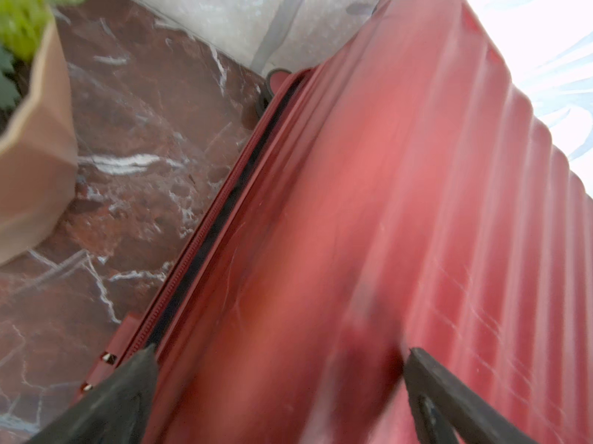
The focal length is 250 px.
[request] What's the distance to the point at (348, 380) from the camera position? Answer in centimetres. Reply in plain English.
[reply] The camera sees the point at (348, 380) at a depth of 9.3 centimetres.
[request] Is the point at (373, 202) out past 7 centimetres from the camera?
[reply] yep
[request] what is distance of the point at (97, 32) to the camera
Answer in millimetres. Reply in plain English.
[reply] The point at (97, 32) has a depth from the camera of 255 millimetres.
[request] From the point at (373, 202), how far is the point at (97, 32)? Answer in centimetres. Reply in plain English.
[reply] Straight-line distance, the point at (373, 202) to the point at (97, 32): 34.2 centimetres.
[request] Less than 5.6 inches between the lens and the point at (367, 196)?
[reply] yep
